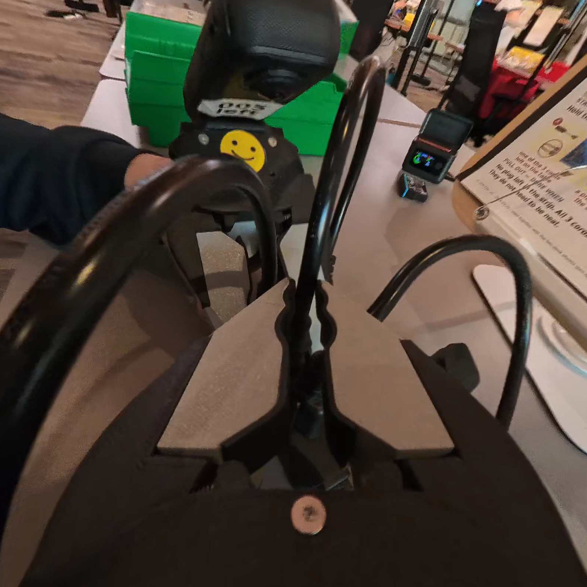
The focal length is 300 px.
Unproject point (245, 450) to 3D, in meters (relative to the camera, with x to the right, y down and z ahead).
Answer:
(-0.011, 0.035, 0.065)

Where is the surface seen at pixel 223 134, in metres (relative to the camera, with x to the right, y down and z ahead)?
(-0.039, -0.089, 0.178)

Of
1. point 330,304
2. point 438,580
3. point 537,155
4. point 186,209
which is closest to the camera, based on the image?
point 438,580

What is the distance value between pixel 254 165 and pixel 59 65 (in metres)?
3.637

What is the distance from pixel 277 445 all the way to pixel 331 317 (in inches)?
1.83

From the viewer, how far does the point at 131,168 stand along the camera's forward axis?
0.238 meters

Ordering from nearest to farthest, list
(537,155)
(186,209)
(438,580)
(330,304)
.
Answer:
(438,580) < (186,209) < (330,304) < (537,155)

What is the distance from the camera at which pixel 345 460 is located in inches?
2.91

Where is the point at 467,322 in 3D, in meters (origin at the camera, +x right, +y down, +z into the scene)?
(0.177, 0.031, 0.294)

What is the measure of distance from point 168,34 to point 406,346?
61.7 centimetres

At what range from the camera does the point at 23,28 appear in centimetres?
310.8

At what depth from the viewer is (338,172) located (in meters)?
0.119

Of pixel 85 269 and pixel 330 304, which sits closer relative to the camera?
pixel 85 269

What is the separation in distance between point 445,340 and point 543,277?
0.308 ft

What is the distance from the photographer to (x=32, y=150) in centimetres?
24.4

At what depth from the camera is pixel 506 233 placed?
23.3 cm

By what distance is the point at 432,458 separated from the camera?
0.059 metres

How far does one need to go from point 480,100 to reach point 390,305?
105.99 inches

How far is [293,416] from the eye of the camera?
157 mm

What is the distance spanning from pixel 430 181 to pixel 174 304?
48.0cm

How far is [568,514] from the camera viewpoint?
7.15 inches

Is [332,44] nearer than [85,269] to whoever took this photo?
No

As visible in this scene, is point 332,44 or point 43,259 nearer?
point 332,44
